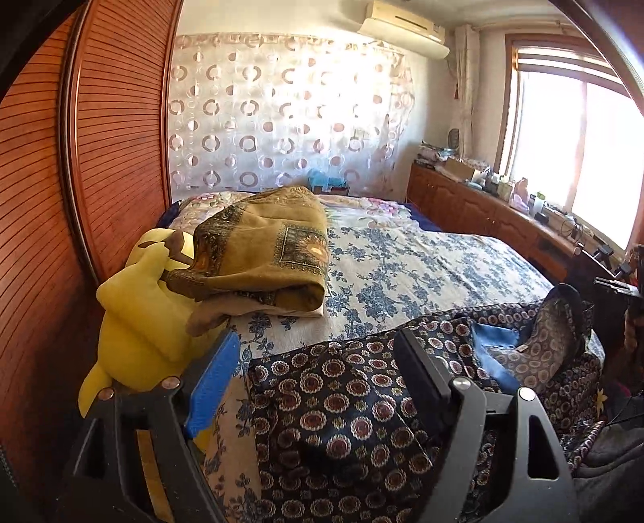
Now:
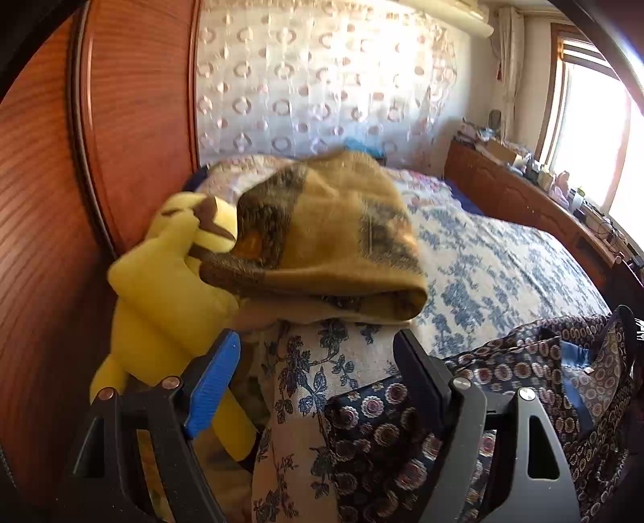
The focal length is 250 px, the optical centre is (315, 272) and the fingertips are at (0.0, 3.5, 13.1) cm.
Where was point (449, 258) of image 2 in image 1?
[371, 266]
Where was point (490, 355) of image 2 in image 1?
[385, 333]
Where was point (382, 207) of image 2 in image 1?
[300, 229]
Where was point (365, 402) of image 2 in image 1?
[274, 364]
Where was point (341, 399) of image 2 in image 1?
[256, 361]
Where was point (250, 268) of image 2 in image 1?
[198, 276]
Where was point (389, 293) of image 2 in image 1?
[293, 289]
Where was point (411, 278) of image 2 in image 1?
[308, 276]
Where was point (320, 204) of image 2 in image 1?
[249, 230]
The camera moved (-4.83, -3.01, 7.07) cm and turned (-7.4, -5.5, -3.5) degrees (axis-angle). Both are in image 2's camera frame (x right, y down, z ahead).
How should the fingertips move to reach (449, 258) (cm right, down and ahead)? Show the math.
Same point in image 1: (371, 266)
Lens distortion: too large to triangulate
Depth ≈ 27.1 cm
Right of the camera ≈ 16.2 cm
Down from the camera ≈ -1.7 cm
Offset = (right, down, depth) − fingertips = (16.2, -1.7, 27.1) − (0.0, 3.5, 13.1) = (16.2, -5.2, 14.0) cm
If I closed now, would that point be between the fingertips? no
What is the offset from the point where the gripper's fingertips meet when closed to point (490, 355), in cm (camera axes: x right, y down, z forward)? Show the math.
Same point in image 1: (385, 333)
Lens distortion: too large to triangulate
Depth ≈ 15.5 cm
Right of the camera ≈ 14.0 cm
Down from the camera ≈ 6.7 cm
Offset = (right, down, depth) − fingertips = (14.0, 6.7, 15.5) − (0.0, 3.5, 13.1) = (14.0, 3.2, 2.4) cm
If I closed now, would that point be between the fingertips? no
